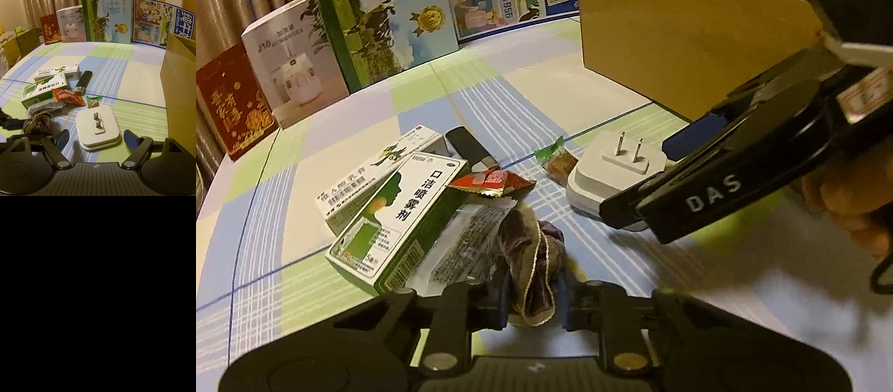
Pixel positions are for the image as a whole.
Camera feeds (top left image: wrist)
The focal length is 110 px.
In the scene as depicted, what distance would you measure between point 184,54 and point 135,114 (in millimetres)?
140

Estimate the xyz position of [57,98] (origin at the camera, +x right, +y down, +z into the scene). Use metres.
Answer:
(-0.074, 0.001, 0.197)

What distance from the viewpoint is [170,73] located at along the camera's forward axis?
0.646ft

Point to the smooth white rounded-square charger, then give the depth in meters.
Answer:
[98, 128], 0.153 meters

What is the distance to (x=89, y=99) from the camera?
0.216 meters

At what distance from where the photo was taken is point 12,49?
84.0 centimetres

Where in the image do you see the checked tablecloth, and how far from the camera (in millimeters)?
(126, 78), 280 millimeters

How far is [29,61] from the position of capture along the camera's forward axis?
42.1 cm

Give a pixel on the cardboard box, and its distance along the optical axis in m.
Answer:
(187,105), 0.115 m

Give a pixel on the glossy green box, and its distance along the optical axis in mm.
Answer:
(44, 92), 222 mm

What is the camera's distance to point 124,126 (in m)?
0.189

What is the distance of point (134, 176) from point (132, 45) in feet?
1.630

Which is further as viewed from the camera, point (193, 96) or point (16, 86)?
point (16, 86)

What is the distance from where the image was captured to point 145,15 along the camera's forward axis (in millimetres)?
351

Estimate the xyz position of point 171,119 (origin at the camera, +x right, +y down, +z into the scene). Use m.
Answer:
(0.129, 0.037, 0.167)

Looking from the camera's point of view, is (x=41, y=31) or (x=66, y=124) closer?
(x=66, y=124)

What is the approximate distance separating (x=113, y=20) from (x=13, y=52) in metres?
1.066

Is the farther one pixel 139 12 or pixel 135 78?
pixel 139 12

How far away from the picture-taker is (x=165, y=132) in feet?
0.564

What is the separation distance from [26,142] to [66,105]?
163 mm

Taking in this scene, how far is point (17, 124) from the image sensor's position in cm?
13.9
